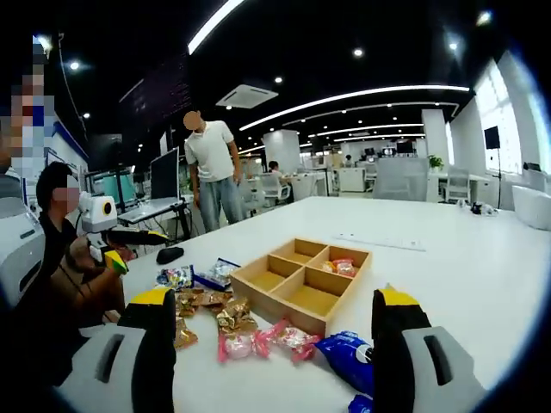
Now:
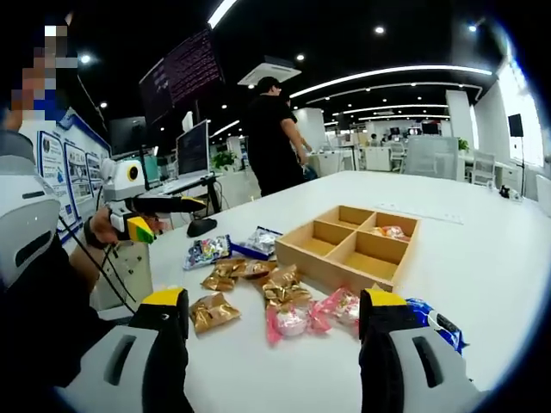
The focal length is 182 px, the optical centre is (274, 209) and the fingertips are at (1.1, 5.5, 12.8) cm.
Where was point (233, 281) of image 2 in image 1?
[193, 309]
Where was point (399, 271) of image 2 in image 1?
[336, 307]
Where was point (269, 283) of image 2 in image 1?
[222, 313]
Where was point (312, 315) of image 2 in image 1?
[255, 342]
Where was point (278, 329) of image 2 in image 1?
[227, 353]
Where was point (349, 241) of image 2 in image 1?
[296, 276]
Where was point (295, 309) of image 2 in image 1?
[241, 337]
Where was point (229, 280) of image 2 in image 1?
[190, 307]
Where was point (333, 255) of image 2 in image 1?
[279, 290]
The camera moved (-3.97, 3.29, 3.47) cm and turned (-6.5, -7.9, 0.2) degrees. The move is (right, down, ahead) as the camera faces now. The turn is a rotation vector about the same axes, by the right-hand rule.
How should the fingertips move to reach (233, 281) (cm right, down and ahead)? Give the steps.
Match in image 1: (193, 309)
Lens distortion: too large to triangulate
Depth by eye ≈ 27.2 cm
Right of the camera ≈ -6.5 cm
Down from the camera ≈ 11.6 cm
Offset = (right, down, depth) − fingertips = (-6.5, 11.6, 27.2) − (1.1, 5.5, 12.8) = (-7.6, 6.1, 14.4) cm
Between the fingers? no
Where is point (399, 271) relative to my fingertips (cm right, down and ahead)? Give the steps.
Match in image 1: (336, 307)
Lens distortion: too large to triangulate
Depth by eye ≈ 17.0 cm
Right of the camera ≈ 14.9 cm
Down from the camera ≈ 7.3 cm
Offset = (right, down, depth) − fingertips = (14.9, 7.3, 17.0) − (1.1, 5.5, 12.8) = (13.8, 1.8, 4.2) cm
Between the fingers? no
